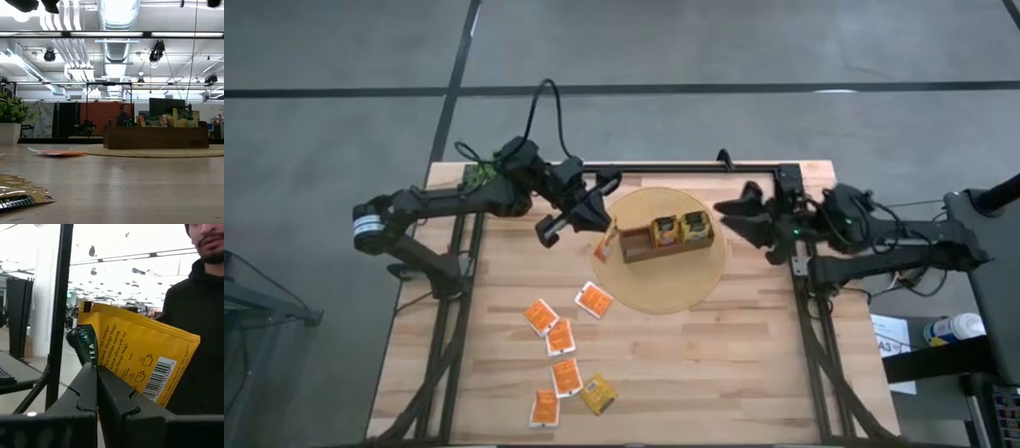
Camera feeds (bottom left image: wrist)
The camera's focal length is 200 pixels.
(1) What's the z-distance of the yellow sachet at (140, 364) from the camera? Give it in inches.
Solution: 4.8 inches
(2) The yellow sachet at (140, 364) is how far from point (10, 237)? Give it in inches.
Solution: 187.0 inches
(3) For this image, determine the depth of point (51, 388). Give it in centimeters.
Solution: 66.3 centimeters
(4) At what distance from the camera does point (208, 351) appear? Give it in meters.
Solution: 0.589 meters
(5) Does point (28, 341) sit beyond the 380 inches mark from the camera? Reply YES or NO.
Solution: NO
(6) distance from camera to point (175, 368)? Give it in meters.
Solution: 0.128 meters
